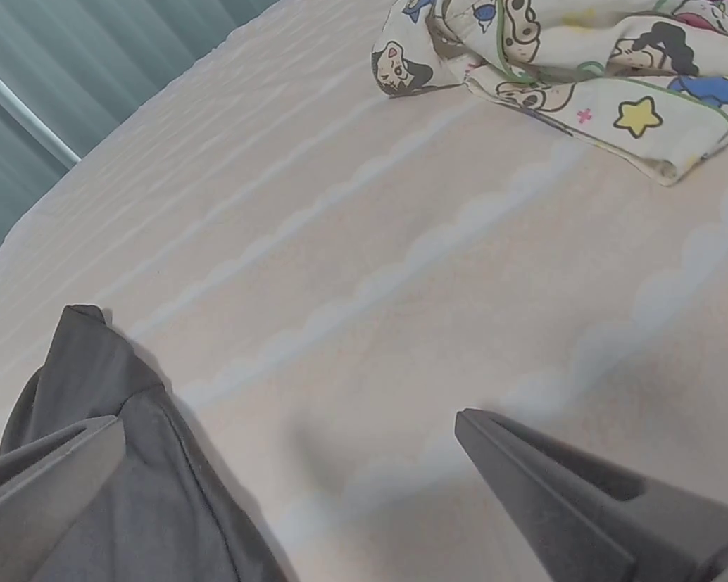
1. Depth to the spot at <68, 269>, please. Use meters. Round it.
~0.37 meters
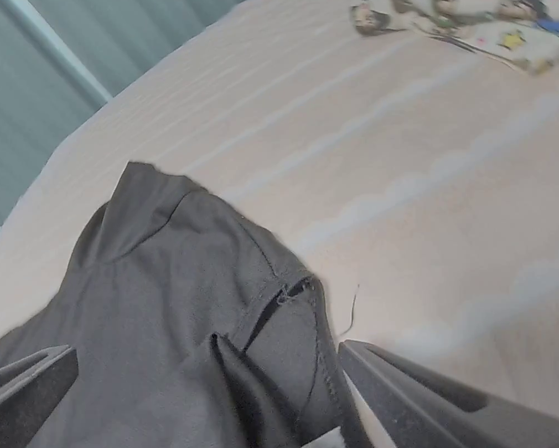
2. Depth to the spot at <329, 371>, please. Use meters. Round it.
~0.12 meters
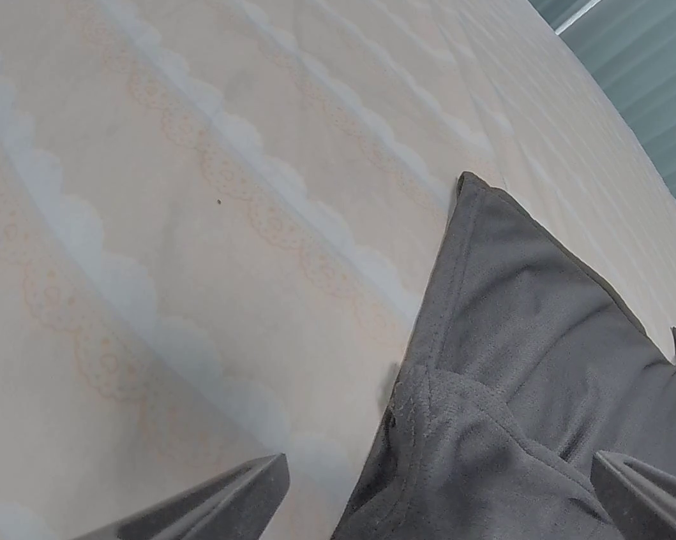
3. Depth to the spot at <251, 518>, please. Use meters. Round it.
~0.08 meters
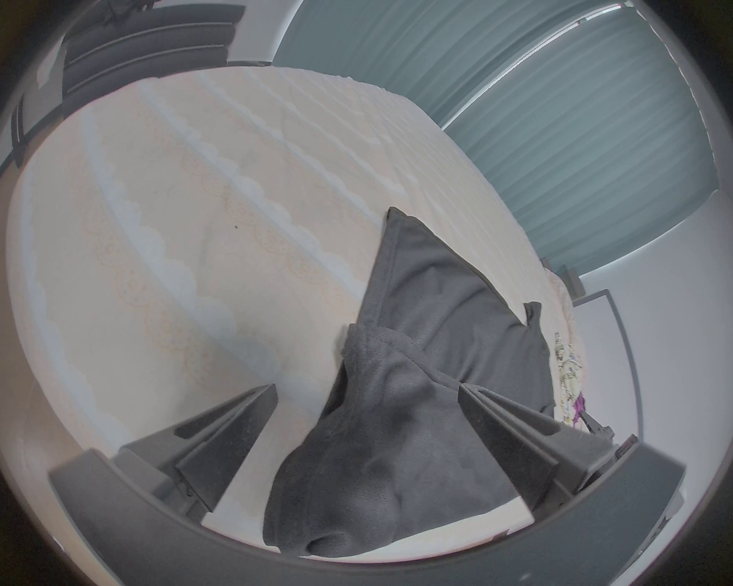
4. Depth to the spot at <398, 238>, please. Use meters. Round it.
~0.18 meters
